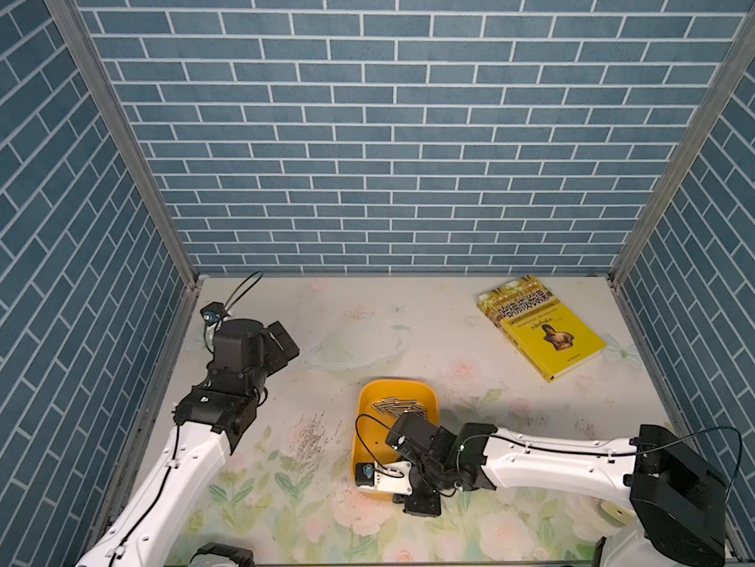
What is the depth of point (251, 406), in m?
0.592
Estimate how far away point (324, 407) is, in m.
0.969
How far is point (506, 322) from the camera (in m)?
1.090
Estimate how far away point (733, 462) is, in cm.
86.6
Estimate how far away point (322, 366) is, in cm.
105.6
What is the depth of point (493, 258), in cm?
123.1
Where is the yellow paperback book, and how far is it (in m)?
(557, 343), 1.054 m
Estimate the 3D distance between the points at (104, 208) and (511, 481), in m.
0.899
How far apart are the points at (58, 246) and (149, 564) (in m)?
0.599
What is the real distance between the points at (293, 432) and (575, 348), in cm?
66.4
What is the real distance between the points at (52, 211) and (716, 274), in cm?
124.1
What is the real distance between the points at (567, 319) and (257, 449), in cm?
79.8
